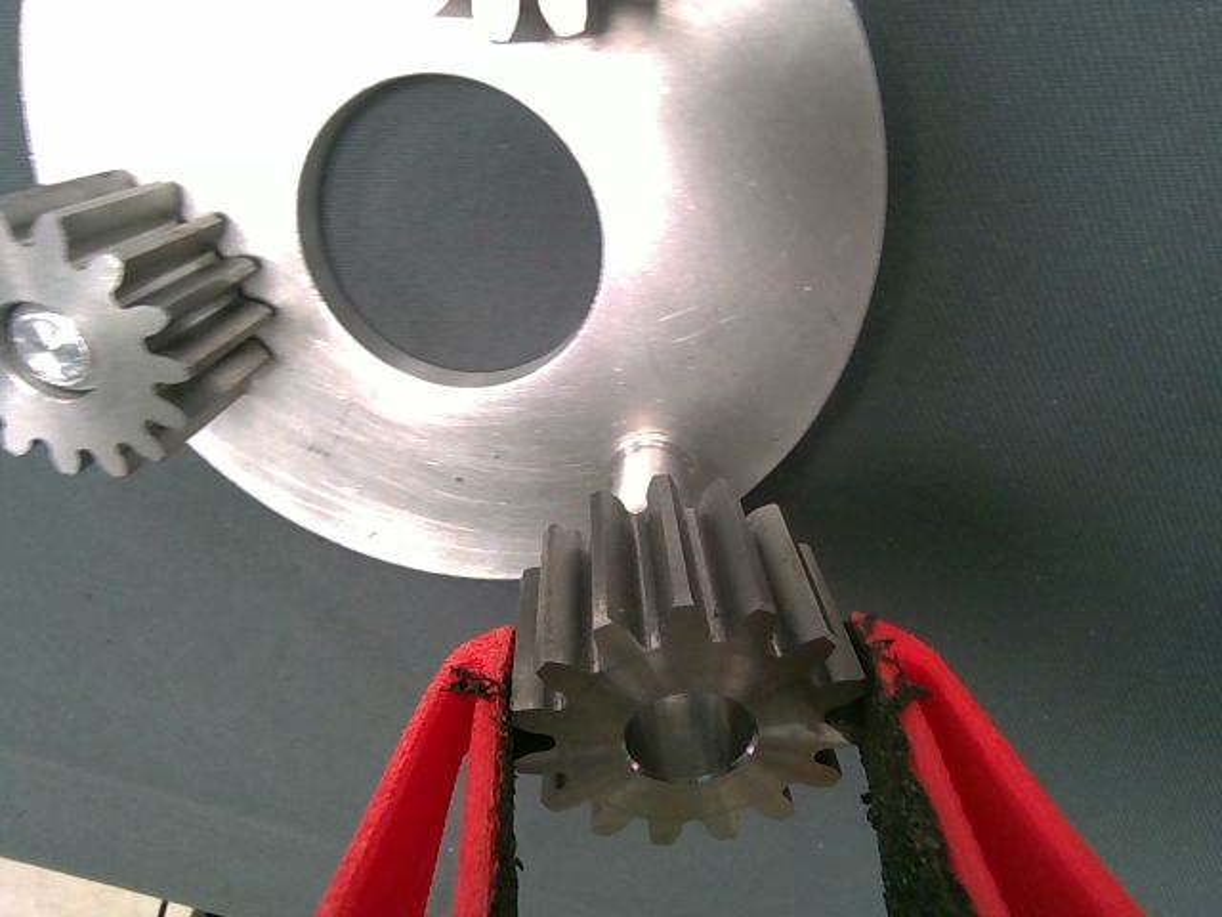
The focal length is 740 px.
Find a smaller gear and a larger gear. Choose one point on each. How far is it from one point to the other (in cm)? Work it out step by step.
Smaller gear: at (128, 323), depth ≈ 9.9 cm
Larger gear: at (684, 663), depth ≈ 8.0 cm
Offset across the image ≈ 8.5 cm
Depth offset = 9.9 − 8.0 = 1.9 cm
Straight-line distance = √(offset across the image² + depth offset²) = √(8.5² + 1.9²) = 8.7 cm
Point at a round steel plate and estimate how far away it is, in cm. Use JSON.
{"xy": [718, 123], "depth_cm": 10.8}
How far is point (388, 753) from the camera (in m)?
0.193
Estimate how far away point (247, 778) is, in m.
0.202
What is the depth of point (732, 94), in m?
0.106
